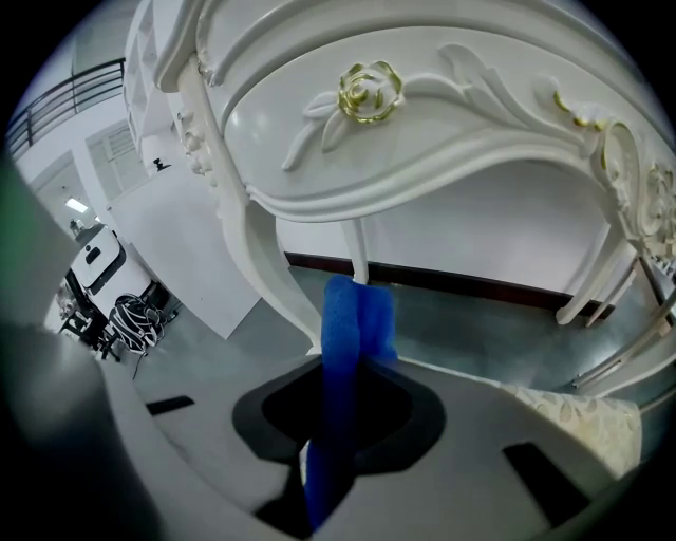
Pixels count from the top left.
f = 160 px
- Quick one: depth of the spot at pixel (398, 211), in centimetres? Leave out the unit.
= 50.3
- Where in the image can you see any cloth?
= (354, 318)
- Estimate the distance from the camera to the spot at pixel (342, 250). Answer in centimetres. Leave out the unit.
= 74.4
